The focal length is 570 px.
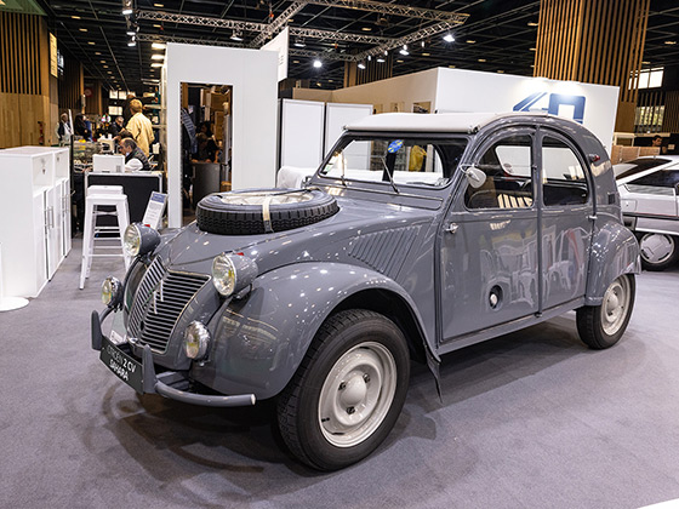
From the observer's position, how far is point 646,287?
6742 mm

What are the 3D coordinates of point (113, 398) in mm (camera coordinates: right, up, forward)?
(-1303, -828, 3290)

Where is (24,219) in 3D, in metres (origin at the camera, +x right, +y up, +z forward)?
(-2.72, 0.30, 4.93)

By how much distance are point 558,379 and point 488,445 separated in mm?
1162

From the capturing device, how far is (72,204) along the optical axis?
8.00 meters

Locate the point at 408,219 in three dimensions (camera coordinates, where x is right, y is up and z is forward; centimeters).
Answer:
(36, 18, 298)

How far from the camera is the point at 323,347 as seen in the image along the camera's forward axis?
97.4 inches

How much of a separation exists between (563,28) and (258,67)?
6.53 meters

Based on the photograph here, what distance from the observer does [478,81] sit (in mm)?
10029

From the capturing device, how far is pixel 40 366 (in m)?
3.66

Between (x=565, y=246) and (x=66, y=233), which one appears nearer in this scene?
(x=565, y=246)

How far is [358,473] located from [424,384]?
1.13 meters

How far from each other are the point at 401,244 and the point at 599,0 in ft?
35.6

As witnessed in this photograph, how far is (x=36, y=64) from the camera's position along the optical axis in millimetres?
18089

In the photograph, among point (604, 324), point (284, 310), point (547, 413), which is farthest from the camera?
point (604, 324)

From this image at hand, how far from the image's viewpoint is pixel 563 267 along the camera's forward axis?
3.89 m

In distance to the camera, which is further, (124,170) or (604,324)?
(124,170)

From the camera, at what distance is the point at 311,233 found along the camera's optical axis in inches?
108

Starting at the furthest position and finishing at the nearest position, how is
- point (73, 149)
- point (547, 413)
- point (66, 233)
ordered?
point (73, 149)
point (66, 233)
point (547, 413)

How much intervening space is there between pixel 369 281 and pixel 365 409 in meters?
0.66

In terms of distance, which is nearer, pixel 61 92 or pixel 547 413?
pixel 547 413

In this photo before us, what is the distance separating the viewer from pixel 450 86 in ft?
32.1

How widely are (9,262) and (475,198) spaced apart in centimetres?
403
